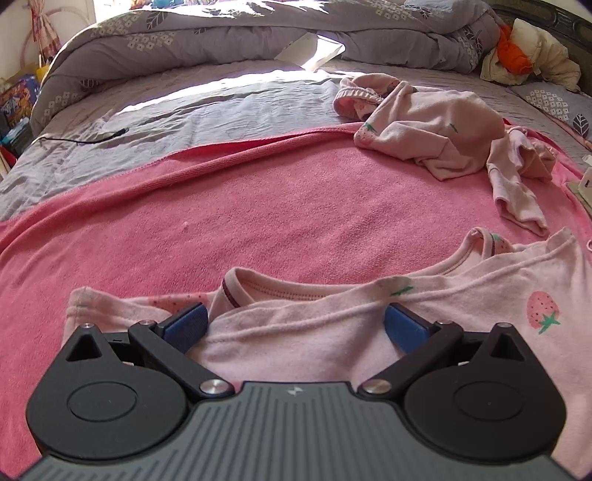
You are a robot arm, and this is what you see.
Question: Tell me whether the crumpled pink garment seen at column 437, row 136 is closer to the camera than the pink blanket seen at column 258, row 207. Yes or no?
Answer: No

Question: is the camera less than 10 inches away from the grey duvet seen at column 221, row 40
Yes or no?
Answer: No

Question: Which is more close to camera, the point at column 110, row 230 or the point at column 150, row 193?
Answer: The point at column 110, row 230

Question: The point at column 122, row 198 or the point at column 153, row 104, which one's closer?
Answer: The point at column 122, row 198

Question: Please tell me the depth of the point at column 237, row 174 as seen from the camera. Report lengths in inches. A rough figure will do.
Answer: Approx. 10 inches

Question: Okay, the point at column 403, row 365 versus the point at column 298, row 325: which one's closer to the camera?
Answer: The point at column 403, row 365

